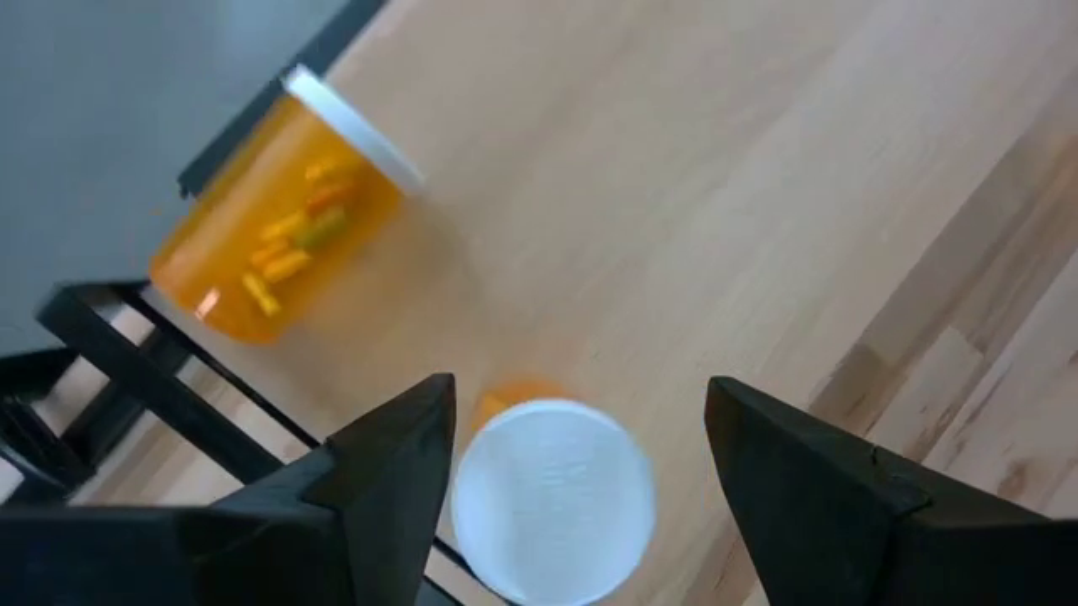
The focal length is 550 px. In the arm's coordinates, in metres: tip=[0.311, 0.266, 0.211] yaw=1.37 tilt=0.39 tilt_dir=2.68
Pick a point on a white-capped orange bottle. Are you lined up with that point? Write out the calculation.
White-capped orange bottle: at (551, 494)
Spot straight below the gripper: (593, 402)
Gap right in the picture ≈ -0.009 m
Gap up in the picture ≈ -0.014 m
Picture right, in the arm's axes = (cos(yaw), sin(yaw)) = (cos(1.37), sin(1.37)) = (0.199, 0.980)
Picture up, in the arm's axes = (-sin(yaw), cos(yaw)) = (-0.980, 0.199)
Move = gap right · picture right + gap up · picture up = -0.009 · (0.199, 0.980) + (-0.014) · (-0.980, 0.199) = (0.012, -0.012) m
Goal = tip + move = (0.311, 0.266) + (0.012, -0.012) = (0.323, 0.254) m
Distance to move = √(0.012² + (-0.012)²) = 0.017 m
Lined up (within 0.02 m)? 0.017 < 0.02, so yes
